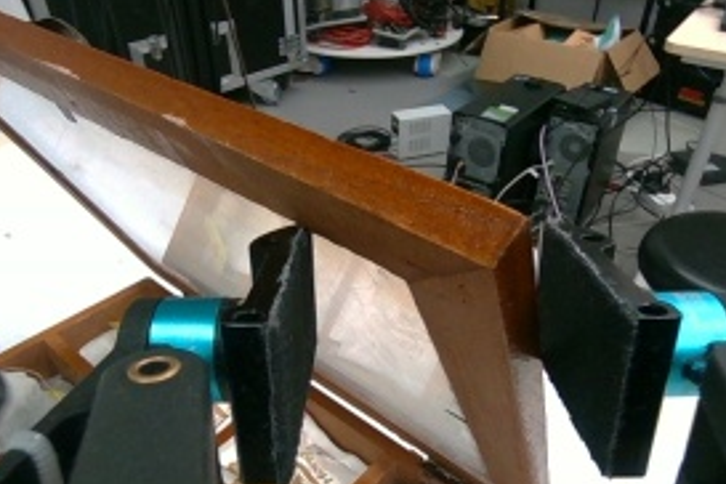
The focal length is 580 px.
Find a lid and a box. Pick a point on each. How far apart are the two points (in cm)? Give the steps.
Lid: pixel (166, 128), depth ≈ 13.1 cm
Box: pixel (538, 46), depth ≈ 225.1 cm
Gap across the image ≈ 117.0 cm
Depth gap = 225.1 - 13.1 = 212.0 cm
Total distance = √(gap across the image² + depth gap²) = √(117.0² + 212.0²) = 242.1 cm
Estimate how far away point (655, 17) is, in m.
2.381
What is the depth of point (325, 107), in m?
2.446
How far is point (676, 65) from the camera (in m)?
2.353
